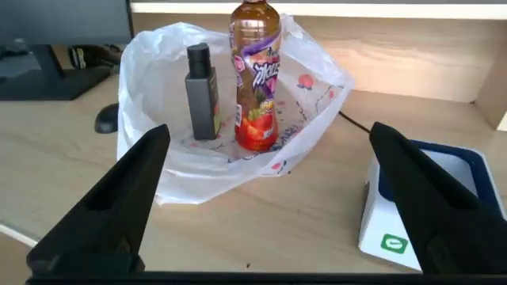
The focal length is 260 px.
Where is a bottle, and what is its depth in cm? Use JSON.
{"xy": [201, 76], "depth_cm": 34.2}
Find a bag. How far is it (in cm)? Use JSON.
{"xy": [161, 106], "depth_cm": 39.7}
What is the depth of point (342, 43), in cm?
52.2
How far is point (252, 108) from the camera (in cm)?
31.7
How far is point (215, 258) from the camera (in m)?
0.243
